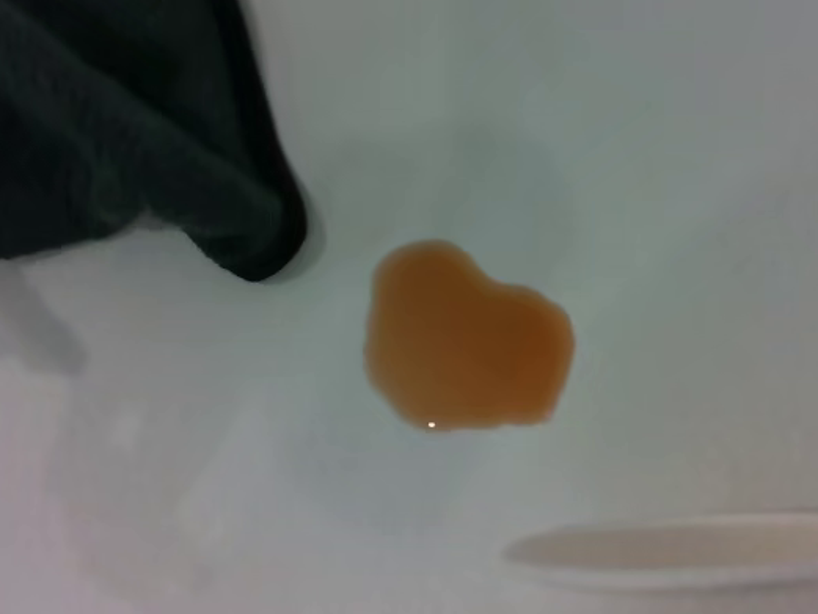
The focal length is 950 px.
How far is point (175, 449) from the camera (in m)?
0.239
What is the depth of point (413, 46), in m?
0.257
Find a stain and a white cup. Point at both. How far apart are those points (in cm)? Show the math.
Stain: pixel (468, 350), depth ≈ 23.3 cm
White cup: pixel (782, 581), depth ≈ 20.8 cm
Difference in the image plane ≈ 8.4 cm
Depth difference = 23.3 - 20.8 = 2.5 cm
Total distance = sqrt(difference in the image plane^2 + depth difference^2) = sqrt(8.4^2 + 2.5^2) = 8.8 cm
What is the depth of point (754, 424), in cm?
21.8
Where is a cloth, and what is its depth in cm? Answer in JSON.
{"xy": [115, 102], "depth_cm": 23.6}
